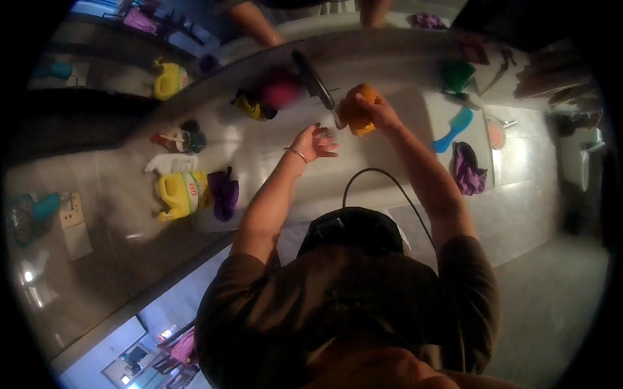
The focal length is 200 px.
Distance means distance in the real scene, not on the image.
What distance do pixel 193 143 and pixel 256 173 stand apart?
0.267 meters

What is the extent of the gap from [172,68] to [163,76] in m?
0.053

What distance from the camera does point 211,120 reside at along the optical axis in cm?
61.9

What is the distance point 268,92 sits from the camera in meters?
0.506

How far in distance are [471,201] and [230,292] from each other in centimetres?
196.7

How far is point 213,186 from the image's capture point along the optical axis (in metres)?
0.652

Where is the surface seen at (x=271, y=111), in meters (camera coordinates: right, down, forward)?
(-0.116, -0.267, 0.542)

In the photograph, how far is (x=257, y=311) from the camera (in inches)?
7.83

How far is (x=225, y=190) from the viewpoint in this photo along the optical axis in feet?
2.131

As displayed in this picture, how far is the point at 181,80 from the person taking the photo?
1.611 ft

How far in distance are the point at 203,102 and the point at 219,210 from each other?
405 millimetres

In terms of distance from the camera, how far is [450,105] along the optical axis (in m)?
0.473

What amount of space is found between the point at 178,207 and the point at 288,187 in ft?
1.209

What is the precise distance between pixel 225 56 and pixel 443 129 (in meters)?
0.778

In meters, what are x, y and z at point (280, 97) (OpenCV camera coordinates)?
(-0.087, -0.298, 0.518)

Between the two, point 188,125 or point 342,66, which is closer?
point 342,66

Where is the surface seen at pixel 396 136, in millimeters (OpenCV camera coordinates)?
(189, -142, 392)

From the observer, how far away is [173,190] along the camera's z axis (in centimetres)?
51.0

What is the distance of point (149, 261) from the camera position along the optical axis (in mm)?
500
